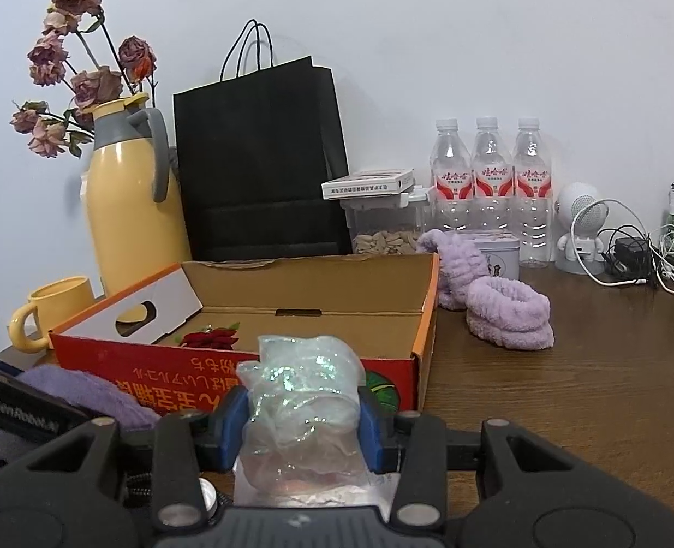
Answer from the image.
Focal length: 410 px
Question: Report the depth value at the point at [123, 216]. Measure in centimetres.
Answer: 47.4 centimetres

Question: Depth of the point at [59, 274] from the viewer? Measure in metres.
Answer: 0.906 metres

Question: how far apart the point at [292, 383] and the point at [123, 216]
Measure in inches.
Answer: 17.7 inches

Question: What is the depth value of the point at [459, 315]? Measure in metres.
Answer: 0.433 metres

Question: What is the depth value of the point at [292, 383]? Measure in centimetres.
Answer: 12.7 centimetres

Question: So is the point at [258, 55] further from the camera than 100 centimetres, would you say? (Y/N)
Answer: N

